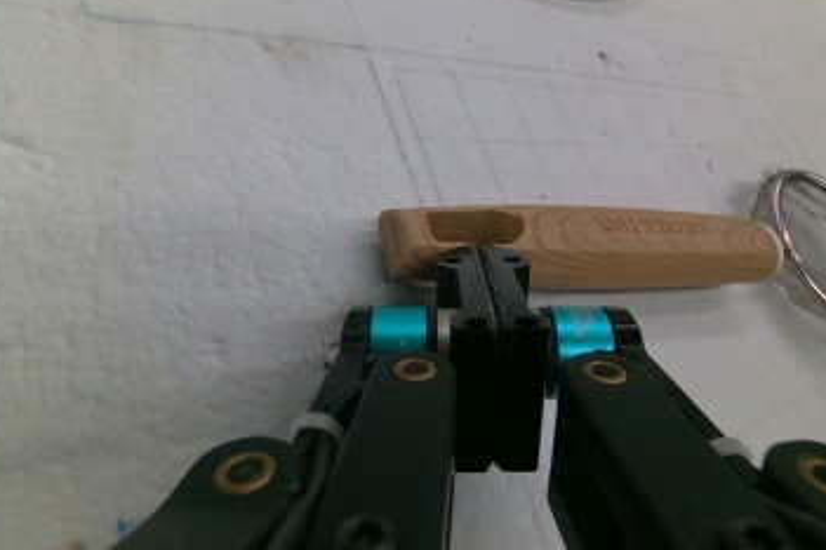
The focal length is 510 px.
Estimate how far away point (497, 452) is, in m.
0.08
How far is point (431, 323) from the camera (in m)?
0.08
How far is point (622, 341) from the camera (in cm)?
8.0
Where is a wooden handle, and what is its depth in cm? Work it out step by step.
Location: (591, 247)
Edges: (580, 208), (580, 287)
Apparent span = 287 - 208 = 79 px
Physical span ~ 1.7 cm
Distance from the camera = focal length * physical span / apparent span = 510 * 1.7 / 79 = 11.0 cm
